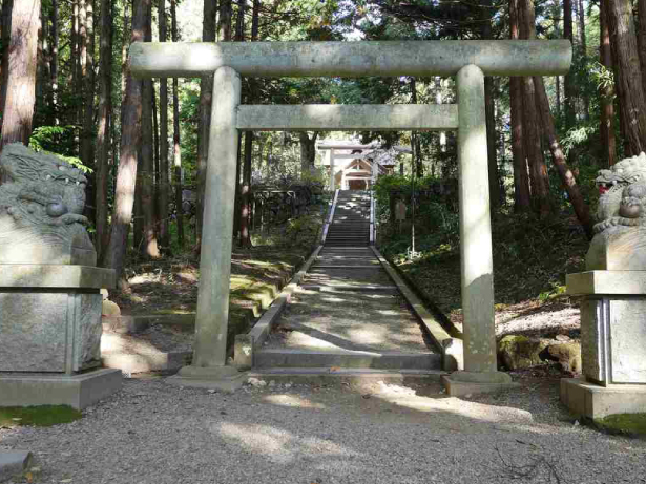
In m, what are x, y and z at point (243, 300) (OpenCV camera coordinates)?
(-1.27, 0.94, 8.98)

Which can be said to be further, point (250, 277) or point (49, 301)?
point (250, 277)

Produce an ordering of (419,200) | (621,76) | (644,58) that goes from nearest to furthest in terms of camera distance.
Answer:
1. (621,76)
2. (644,58)
3. (419,200)

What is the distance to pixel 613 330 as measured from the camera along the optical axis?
4087 mm

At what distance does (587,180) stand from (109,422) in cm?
1263

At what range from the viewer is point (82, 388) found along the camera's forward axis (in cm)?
446

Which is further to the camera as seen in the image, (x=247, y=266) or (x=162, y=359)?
(x=247, y=266)

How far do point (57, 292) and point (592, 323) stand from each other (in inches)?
166

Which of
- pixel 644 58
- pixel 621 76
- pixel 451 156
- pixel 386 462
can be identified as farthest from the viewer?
pixel 451 156

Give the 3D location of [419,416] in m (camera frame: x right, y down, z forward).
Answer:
(0.80, 1.43, 4.58)

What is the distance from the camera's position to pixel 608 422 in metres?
3.94

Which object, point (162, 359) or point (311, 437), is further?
point (162, 359)

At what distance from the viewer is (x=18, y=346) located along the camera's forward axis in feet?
14.7

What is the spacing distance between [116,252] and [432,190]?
1616cm

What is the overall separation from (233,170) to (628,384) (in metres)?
4.13

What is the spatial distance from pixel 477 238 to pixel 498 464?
2.59m

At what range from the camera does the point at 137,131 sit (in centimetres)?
958

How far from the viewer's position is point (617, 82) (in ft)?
22.7

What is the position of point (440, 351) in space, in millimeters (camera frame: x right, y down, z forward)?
(1413, 1309, 6667)

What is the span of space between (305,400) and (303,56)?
3.49m

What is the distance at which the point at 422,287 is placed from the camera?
465 inches

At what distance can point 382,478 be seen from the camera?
3.14 meters

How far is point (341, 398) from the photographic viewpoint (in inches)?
209
